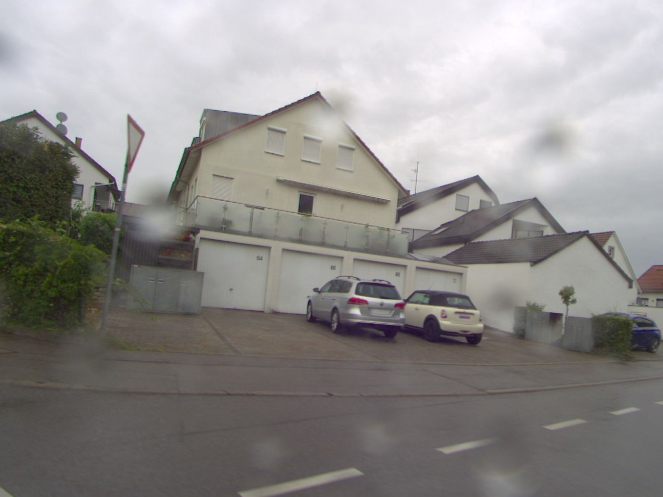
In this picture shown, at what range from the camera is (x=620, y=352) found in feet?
46.0

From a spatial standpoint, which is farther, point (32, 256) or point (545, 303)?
point (545, 303)

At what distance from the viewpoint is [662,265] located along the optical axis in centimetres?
6433

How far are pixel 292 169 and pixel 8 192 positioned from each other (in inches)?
531

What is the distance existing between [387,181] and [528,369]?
54.7ft

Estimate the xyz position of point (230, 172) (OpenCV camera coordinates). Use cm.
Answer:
(-447, -327, 2260)

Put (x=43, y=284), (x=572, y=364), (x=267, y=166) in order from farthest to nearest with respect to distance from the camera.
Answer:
(x=267, y=166) > (x=572, y=364) > (x=43, y=284)

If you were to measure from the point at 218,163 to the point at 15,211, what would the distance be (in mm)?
11535

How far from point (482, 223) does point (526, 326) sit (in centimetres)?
1337

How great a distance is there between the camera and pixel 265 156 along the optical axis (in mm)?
23189

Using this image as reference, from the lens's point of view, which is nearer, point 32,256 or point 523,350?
point 32,256

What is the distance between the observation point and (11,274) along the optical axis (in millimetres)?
7246

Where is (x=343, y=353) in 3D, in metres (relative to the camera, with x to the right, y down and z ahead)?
(0.25, 1.96, 9.26)

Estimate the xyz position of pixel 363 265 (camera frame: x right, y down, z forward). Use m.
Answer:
(1.26, 0.64, 18.82)

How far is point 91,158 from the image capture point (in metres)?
44.5

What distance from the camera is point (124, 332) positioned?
8.95m

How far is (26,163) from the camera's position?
11.7 metres

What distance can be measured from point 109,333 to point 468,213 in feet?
104

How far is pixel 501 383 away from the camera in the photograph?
794cm

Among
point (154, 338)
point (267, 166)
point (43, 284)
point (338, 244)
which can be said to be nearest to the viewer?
point (43, 284)

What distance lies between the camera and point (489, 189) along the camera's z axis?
37.2 meters

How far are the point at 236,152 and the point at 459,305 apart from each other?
13540 mm
